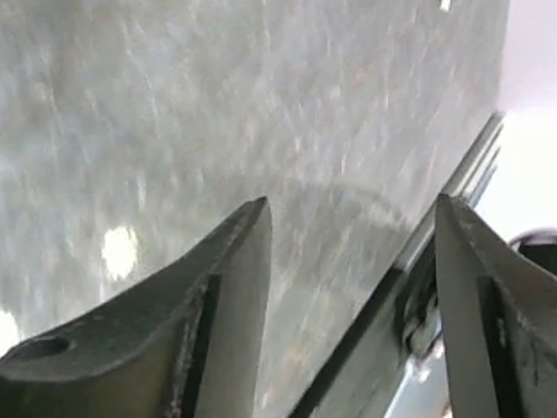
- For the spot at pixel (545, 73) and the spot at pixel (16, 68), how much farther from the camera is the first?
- 0.629 metres.
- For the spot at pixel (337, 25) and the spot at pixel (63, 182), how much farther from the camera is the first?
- 0.135 metres.
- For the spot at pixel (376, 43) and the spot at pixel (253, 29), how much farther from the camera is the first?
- 0.124 metres.
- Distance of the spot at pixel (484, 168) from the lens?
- 0.792 metres.
